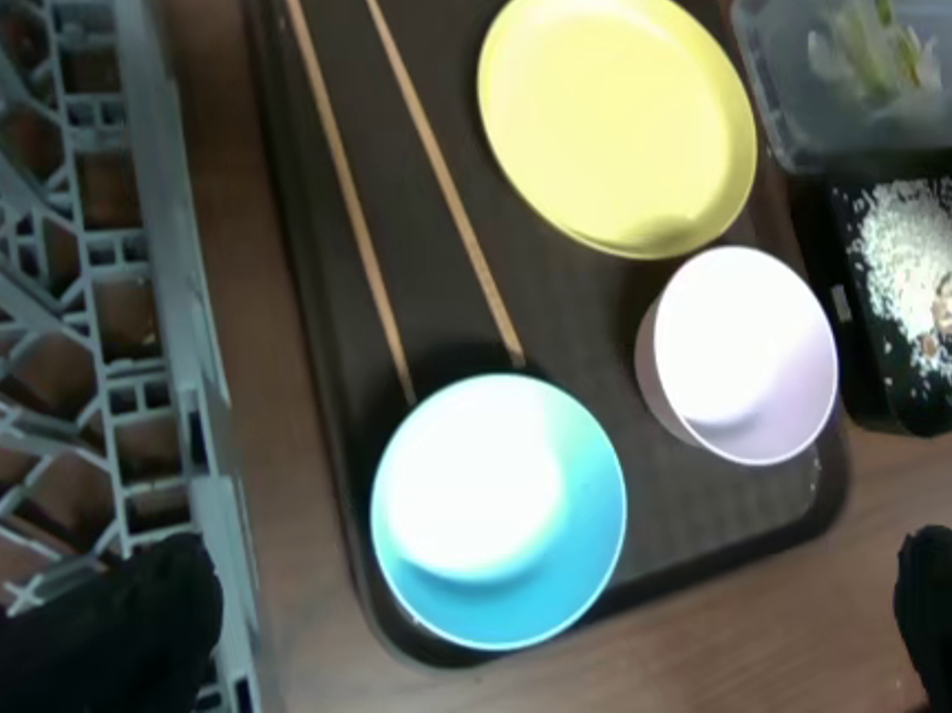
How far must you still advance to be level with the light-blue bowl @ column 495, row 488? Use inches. 8.7 in
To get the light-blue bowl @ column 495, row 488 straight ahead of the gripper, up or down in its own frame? down
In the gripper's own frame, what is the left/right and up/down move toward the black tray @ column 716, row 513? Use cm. right by 9.7 cm, then down by 21.2 cm
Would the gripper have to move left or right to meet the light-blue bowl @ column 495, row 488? left
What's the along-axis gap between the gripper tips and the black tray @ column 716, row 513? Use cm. 25.1 cm
